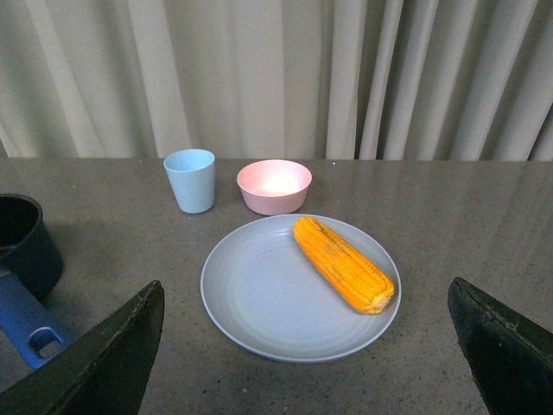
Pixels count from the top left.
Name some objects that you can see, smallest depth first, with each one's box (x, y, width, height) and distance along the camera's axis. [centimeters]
- yellow corn cob: [293, 216, 102, 98]; 36.5 cm
- black pan with blue handle: [0, 194, 72, 175]; 38.1 cm
- white plate: [200, 214, 201, 148]; 41.0 cm
- light blue cup: [163, 149, 52, 65]; 49.0 cm
- pink bowl: [237, 159, 75, 56]; 60.0 cm
- gray curtain: [0, 0, 553, 160]; 62.7 cm

